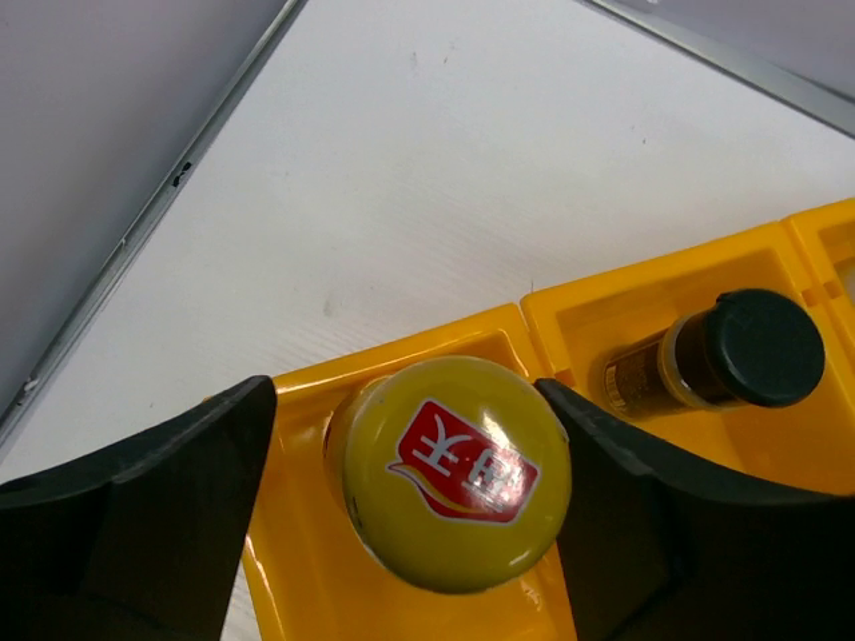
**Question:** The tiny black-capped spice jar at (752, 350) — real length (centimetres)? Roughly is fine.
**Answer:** approx. 9 centimetres

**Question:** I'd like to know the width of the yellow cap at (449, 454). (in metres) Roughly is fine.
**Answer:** approx. 0.04 metres

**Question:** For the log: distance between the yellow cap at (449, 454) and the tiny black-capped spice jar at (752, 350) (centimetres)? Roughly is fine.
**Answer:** approx. 14 centimetres

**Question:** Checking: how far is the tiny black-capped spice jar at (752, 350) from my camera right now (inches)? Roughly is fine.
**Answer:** approx. 7 inches

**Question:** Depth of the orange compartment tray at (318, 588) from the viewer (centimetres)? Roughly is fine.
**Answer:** approx. 23 centimetres

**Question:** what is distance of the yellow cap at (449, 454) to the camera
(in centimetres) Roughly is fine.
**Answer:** approx. 9 centimetres

